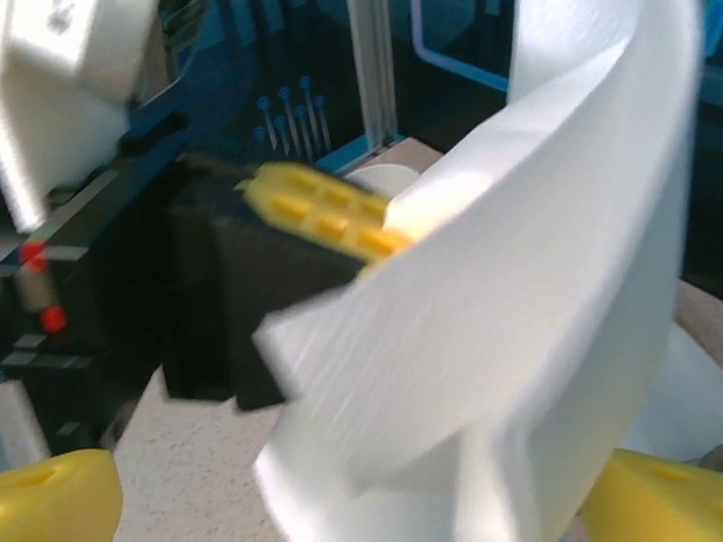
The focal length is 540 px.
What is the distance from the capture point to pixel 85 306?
10.0 cm

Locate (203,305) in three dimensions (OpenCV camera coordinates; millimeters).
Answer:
(-39, 9, 132)

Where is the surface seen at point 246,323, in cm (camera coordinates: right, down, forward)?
(-2.8, 1.2, 12.7)

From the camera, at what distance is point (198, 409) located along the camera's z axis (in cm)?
57.9

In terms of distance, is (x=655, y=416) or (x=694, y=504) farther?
(x=655, y=416)

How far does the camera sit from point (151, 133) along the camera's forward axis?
0.509ft

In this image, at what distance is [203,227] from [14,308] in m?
0.041

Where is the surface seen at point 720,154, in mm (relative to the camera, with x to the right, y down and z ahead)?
(344, -112, 525)

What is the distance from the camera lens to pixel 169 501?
1.676 ft

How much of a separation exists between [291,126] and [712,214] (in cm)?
56.0

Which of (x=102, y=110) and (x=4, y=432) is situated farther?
(x=4, y=432)

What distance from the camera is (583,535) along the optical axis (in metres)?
0.451

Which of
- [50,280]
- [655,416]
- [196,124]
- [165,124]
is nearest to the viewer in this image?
[50,280]

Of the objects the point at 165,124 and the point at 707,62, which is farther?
the point at 707,62

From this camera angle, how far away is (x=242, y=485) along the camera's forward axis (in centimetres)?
51.4

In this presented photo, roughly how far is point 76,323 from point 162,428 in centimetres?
51.7

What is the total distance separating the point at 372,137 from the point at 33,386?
2.816 feet

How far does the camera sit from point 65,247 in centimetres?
9.5

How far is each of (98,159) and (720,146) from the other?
57.0cm

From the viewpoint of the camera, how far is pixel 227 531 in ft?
1.594

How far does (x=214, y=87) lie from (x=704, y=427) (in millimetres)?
664

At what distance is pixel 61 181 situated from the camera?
0.122m

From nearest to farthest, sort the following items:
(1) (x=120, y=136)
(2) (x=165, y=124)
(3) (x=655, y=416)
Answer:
(1) (x=120, y=136) < (2) (x=165, y=124) < (3) (x=655, y=416)
